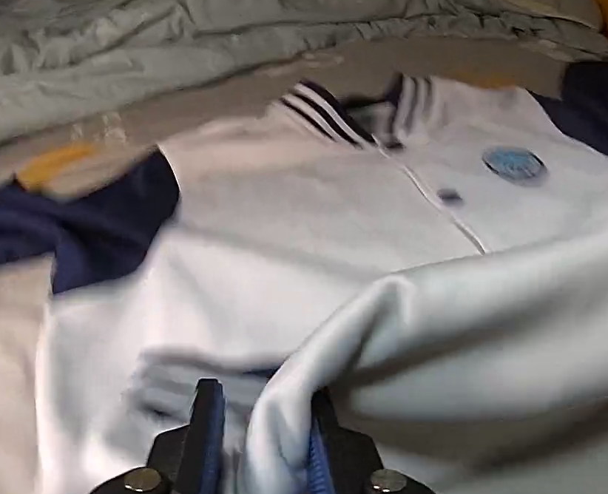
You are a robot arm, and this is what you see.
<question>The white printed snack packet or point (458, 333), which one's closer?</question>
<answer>Not in the image.</answer>
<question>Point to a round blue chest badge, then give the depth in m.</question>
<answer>(513, 165), 0.379m</answer>
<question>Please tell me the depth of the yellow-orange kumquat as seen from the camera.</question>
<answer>Yellow-orange kumquat not found.</answer>
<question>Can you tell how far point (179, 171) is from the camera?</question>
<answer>0.422m.</answer>
